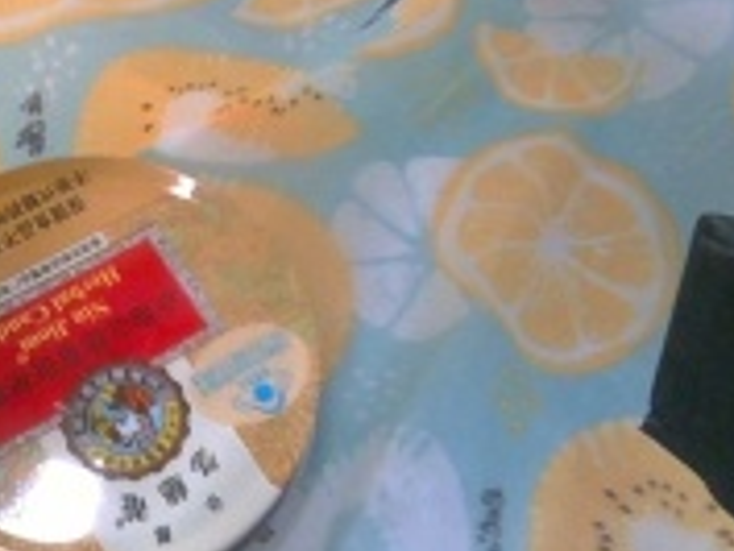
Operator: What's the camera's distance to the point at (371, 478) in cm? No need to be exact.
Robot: 15
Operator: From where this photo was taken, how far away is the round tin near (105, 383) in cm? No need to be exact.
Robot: 12
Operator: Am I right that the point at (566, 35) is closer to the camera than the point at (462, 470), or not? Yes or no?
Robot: No.
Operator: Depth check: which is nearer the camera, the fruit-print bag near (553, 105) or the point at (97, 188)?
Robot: point at (97, 188)
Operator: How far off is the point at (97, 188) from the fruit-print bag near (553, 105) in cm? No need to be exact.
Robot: 9
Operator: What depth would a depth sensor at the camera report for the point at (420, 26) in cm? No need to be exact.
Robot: 19
